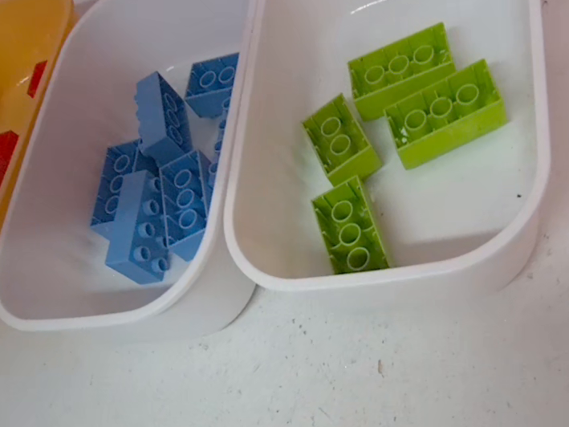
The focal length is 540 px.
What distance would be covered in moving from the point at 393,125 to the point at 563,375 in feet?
0.537

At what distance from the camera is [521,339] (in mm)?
249

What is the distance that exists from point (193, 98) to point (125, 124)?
0.076 meters

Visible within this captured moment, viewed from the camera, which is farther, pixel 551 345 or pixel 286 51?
pixel 286 51

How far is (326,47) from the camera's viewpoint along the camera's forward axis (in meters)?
0.405

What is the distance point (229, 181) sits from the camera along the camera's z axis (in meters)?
0.305

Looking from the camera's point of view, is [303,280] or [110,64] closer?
[303,280]

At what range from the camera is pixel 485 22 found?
1.156ft

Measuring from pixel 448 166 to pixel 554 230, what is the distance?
75 millimetres

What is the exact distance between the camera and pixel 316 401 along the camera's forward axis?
291 mm

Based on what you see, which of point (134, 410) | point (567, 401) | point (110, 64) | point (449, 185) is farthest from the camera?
point (110, 64)

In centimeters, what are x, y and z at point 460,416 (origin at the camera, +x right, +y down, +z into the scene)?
(8.7, 9.4, 24.7)

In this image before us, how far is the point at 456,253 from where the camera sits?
0.288m

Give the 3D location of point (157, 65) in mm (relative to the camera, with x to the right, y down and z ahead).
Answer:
(-93, -104, 481)

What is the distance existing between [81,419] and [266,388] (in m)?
0.137

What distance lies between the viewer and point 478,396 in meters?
0.247

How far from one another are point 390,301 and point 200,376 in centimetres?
13.8

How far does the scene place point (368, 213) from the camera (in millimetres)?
314

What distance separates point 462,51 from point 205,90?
0.181 meters

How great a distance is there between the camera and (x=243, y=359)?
0.329 meters

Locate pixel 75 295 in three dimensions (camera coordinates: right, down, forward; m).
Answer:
(-0.137, 0.056, 0.400)

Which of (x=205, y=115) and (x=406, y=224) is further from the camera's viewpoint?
(x=205, y=115)

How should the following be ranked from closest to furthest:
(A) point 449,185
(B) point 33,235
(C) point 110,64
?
(A) point 449,185, (B) point 33,235, (C) point 110,64
